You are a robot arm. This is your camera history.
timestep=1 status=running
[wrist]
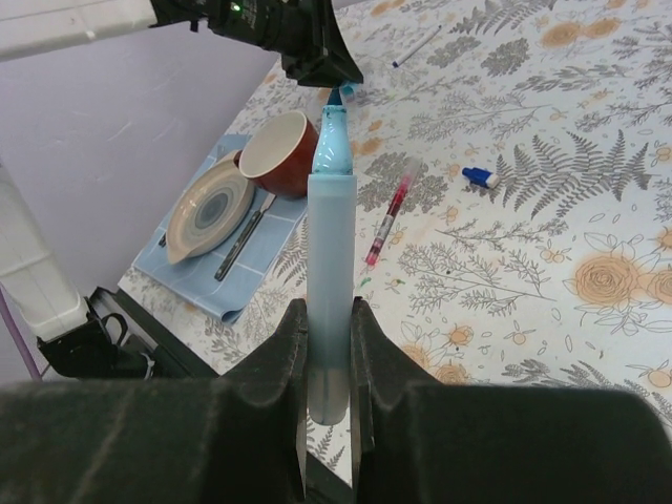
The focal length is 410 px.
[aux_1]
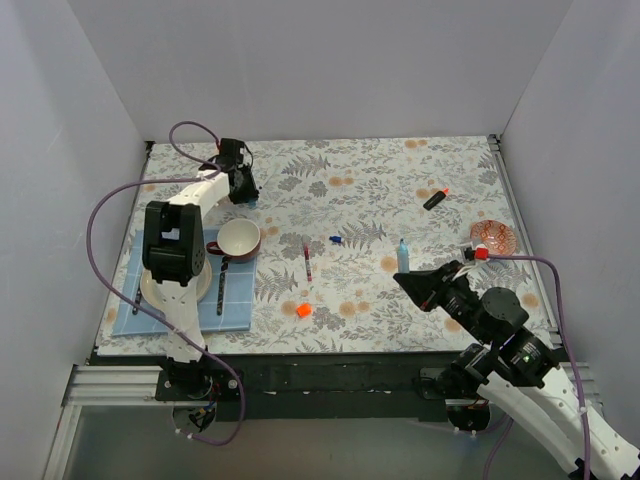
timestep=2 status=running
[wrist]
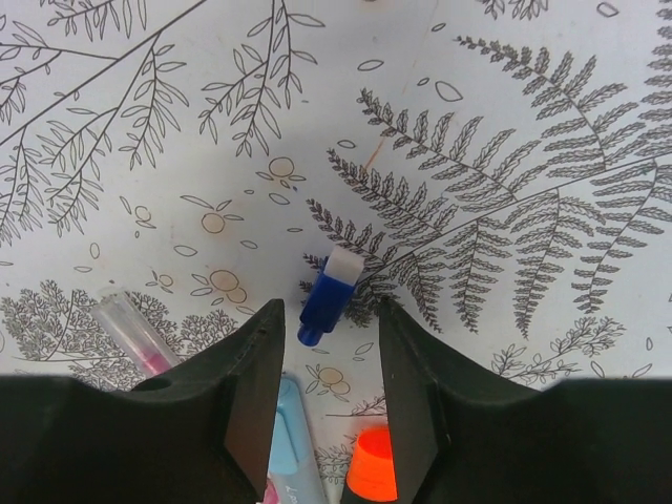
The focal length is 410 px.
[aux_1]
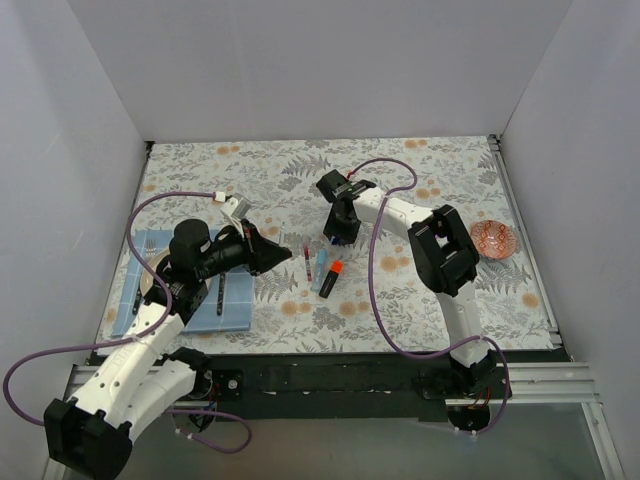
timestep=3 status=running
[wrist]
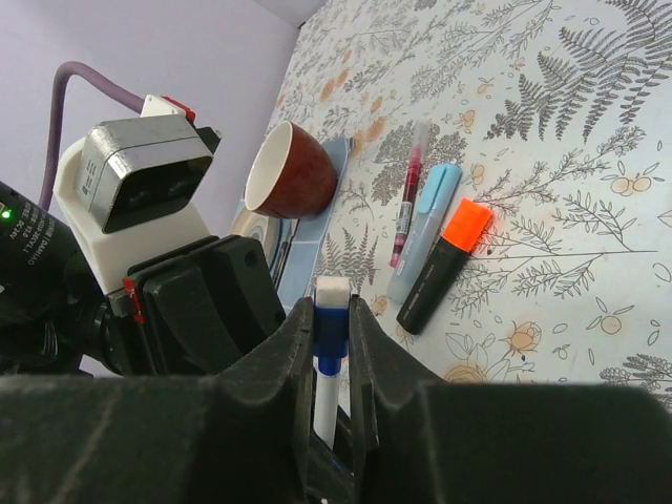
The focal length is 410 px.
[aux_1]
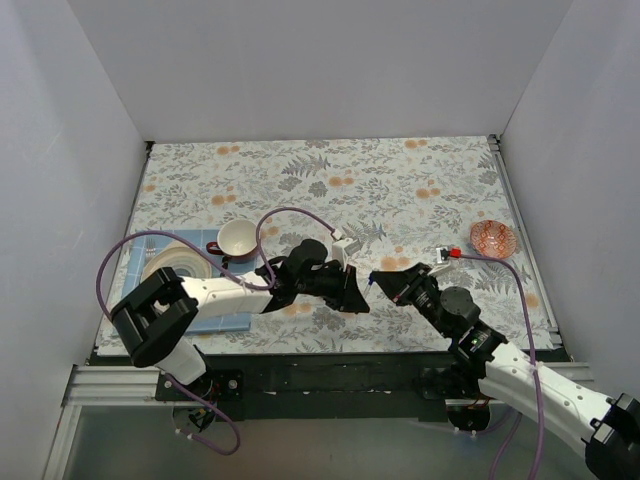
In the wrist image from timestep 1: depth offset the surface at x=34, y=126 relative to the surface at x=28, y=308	228 mm
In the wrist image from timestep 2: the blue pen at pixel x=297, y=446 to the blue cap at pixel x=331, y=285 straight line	83 mm
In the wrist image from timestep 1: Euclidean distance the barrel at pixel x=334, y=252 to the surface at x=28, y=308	453 mm
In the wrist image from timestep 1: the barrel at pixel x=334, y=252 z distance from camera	118 mm
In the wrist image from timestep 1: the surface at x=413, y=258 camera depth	419 mm
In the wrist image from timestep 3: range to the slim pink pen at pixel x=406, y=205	360 mm
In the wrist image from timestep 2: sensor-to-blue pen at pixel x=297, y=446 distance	178 mm
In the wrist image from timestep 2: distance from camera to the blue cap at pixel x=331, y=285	142 mm
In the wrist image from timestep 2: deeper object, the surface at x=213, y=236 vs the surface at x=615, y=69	The surface at x=213, y=236
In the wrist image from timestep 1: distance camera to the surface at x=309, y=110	696 mm
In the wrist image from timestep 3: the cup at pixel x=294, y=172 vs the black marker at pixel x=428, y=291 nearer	The black marker
